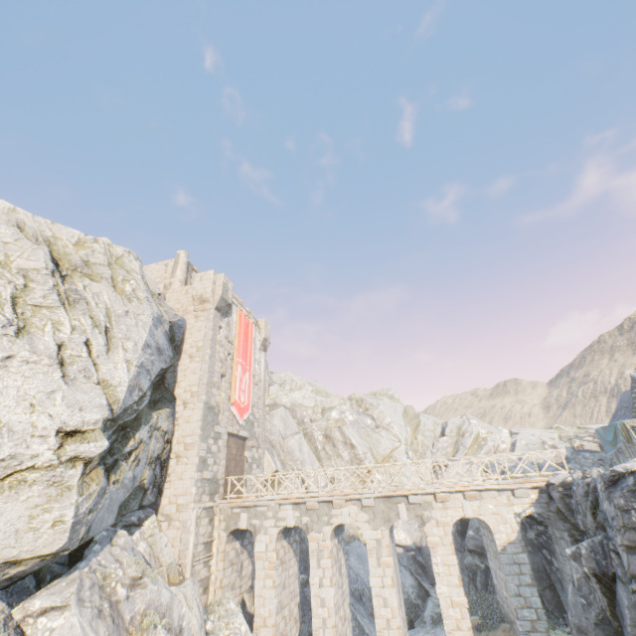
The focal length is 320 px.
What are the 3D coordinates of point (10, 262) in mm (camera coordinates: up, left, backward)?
(2145, 11961, -12367)

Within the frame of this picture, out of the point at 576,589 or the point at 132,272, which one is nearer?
the point at 576,589

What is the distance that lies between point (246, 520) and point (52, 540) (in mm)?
10645

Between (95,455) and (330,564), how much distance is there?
12.3m

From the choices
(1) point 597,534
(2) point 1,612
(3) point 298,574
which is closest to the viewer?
(2) point 1,612

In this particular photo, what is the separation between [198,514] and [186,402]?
6.05m

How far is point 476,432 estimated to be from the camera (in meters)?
35.4

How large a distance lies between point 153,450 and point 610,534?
61.1 feet

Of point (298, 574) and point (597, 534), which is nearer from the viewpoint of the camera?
point (597, 534)

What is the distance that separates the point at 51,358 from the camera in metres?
11.2

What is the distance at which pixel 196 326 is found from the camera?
2188cm

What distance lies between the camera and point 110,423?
1220cm

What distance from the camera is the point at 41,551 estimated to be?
8.95m

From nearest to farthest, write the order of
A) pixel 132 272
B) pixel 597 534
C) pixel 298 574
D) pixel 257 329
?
1. pixel 597 534
2. pixel 132 272
3. pixel 298 574
4. pixel 257 329

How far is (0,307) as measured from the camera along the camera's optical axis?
10844mm

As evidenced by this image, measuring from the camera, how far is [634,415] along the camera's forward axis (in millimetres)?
24156

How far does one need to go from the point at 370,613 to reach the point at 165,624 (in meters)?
15.7

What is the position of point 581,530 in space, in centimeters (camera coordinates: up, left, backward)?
(-877, -1091, -1315)

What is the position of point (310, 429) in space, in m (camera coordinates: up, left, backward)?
(-12.30, 0.82, -35.00)

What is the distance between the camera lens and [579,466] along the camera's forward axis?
28.5 m

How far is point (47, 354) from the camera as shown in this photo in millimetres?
11195

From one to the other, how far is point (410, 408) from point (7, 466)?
1811 inches

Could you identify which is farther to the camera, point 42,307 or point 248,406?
point 248,406
